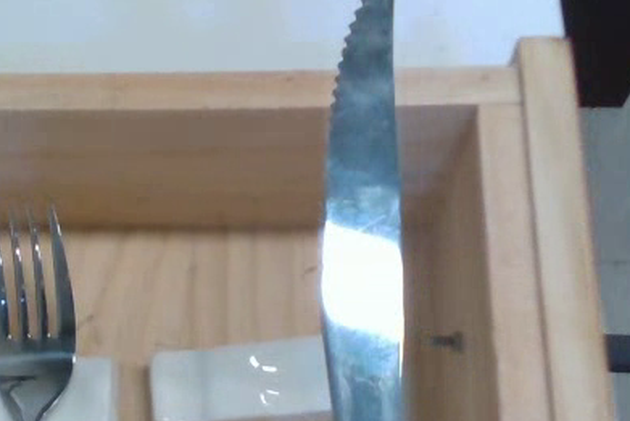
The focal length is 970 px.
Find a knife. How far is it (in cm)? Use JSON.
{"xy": [361, 263], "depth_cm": 17.8}
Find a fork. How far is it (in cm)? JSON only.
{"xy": [33, 363], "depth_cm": 37.3}
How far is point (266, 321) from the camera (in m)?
0.400
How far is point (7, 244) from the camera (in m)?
0.412
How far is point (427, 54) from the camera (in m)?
0.466
